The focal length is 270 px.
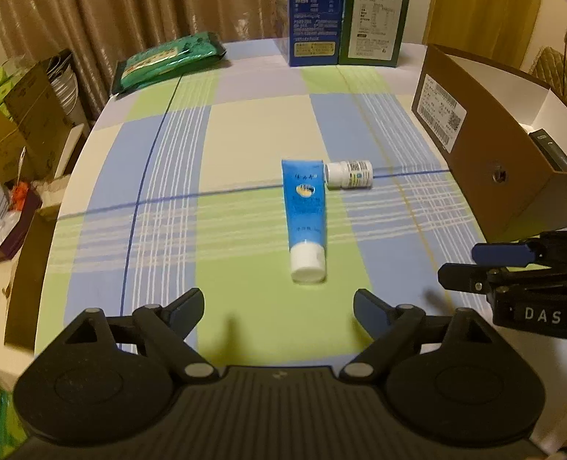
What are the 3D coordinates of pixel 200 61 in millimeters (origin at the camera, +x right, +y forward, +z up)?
(-148, 406, 303)

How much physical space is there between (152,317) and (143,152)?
292 mm

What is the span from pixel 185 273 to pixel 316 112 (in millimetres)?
264

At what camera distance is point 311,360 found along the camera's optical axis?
7.23 inches

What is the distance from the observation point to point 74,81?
2.918ft

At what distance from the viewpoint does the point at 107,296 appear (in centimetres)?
20.8

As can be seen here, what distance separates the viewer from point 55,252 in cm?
23.0

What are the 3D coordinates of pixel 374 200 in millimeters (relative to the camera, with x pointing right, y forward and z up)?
(92, 264, 29)

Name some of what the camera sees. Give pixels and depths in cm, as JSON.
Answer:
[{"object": "green packet", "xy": [168, 62], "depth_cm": 38.5}, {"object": "blue tube", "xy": [305, 212], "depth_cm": 22.9}, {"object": "small white pill bottle", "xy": [349, 175], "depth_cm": 25.9}, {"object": "blue carton", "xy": [313, 30], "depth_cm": 36.2}, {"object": "box", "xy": [501, 176], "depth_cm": 20.0}, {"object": "green carton", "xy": [373, 30], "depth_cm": 36.6}]

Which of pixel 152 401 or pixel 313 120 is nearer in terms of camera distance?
pixel 152 401

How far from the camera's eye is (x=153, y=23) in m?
0.903

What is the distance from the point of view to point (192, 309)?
12.2 centimetres

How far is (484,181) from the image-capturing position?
0.228 metres

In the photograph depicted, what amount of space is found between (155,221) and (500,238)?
0.357 meters

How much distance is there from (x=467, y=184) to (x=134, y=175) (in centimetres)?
39.3

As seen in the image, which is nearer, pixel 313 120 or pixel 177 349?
pixel 177 349

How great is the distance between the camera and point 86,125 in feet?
3.574

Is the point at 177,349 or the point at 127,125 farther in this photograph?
the point at 127,125
